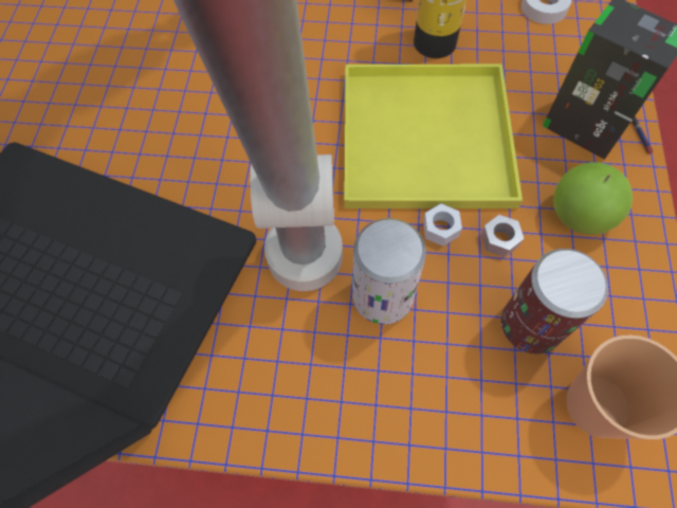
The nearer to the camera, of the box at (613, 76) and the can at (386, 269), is the can.
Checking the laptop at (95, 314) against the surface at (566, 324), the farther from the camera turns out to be the laptop at (95, 314).
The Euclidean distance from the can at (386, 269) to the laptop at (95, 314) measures 32.4 centimetres.
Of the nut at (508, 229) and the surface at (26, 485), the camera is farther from the nut at (508, 229).
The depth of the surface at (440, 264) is 63.6 centimetres.
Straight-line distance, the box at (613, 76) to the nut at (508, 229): 19.3 centimetres.
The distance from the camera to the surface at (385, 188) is 67.7 centimetres.
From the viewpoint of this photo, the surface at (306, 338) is 60.2 centimetres away.
